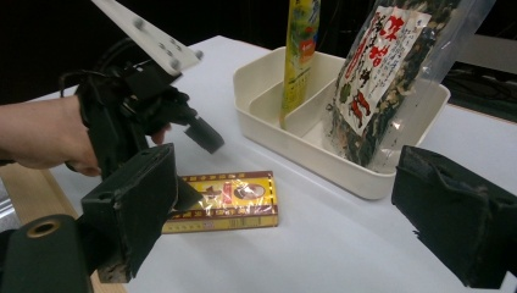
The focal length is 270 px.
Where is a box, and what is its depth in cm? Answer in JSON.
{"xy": [238, 205], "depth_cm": 26.6}
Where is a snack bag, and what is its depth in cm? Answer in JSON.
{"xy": [413, 36], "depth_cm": 22.6}
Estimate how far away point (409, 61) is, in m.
0.23
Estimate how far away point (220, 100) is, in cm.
47.0
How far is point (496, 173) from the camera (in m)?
0.32
